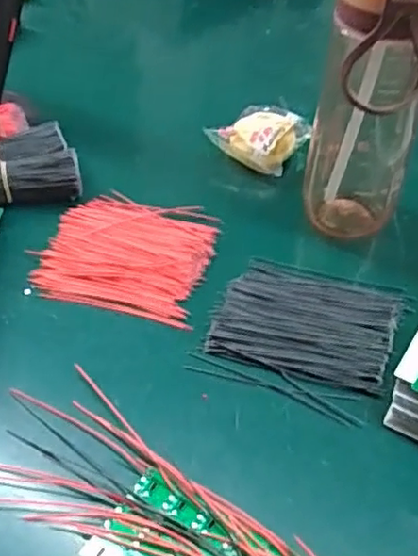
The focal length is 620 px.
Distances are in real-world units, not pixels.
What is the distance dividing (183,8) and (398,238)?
0.50 m

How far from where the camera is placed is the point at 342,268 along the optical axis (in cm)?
49.0

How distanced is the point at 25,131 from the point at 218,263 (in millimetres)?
224

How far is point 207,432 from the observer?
0.39 metres

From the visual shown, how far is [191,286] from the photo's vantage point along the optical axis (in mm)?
468

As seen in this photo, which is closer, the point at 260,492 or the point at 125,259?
the point at 260,492

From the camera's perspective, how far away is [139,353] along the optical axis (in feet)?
1.40

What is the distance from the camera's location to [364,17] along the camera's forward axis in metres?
0.39

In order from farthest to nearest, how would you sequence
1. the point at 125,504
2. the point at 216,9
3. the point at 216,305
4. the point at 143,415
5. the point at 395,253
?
the point at 216,9 > the point at 395,253 > the point at 216,305 > the point at 143,415 > the point at 125,504

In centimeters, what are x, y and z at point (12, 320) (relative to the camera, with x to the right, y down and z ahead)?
(-14.5, 3.2, 45.1)

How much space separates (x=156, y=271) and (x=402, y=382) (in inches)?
7.76

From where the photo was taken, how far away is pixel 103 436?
14.89 inches

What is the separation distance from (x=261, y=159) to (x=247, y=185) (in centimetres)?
3.0

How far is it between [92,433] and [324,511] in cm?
14.7

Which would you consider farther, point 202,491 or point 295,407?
point 295,407

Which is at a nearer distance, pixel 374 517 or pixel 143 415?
pixel 374 517

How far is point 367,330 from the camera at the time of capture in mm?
433

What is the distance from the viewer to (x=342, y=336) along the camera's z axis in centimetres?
42.9

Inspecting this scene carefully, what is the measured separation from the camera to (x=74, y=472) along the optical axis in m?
0.36

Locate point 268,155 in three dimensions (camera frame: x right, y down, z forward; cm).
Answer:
(5.1, -10.5, 56.1)

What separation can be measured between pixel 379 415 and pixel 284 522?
0.10m

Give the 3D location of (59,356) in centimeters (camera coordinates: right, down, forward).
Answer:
(-10.3, 5.5, 42.1)

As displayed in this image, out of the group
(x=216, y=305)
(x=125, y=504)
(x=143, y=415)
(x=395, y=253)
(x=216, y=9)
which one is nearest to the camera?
(x=125, y=504)
